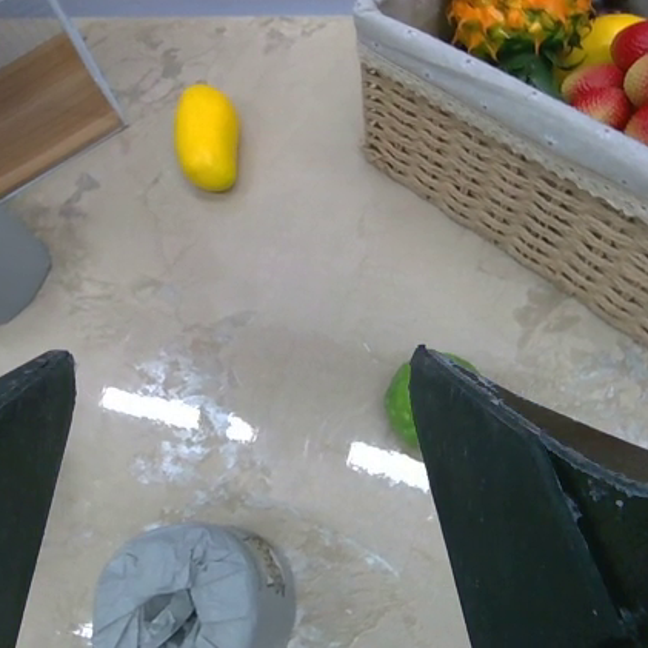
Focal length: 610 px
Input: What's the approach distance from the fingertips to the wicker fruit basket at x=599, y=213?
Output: Something like 20.5 cm.
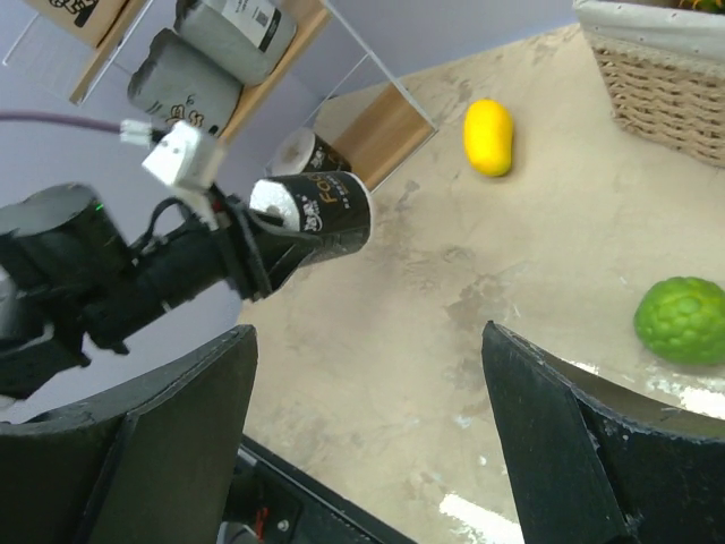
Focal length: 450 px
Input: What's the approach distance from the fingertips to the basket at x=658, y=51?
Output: Something like 28.3 cm.
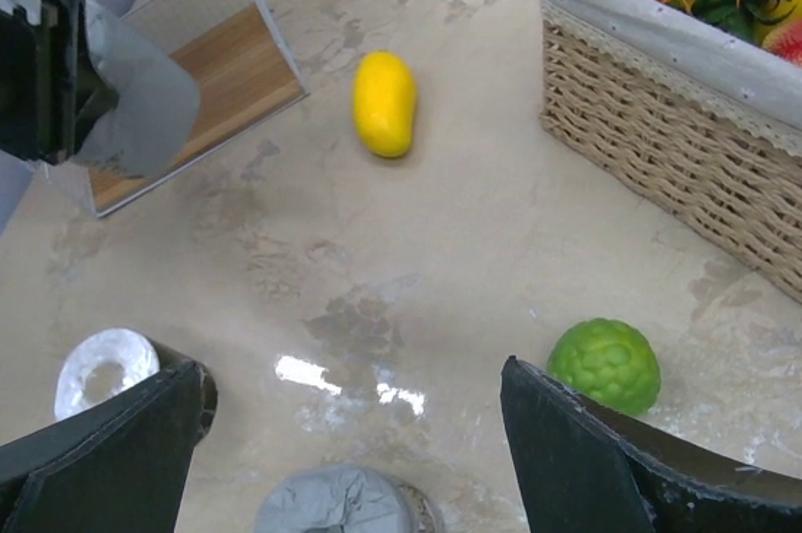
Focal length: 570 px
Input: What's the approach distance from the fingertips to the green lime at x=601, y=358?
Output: Something like 13.4 cm.
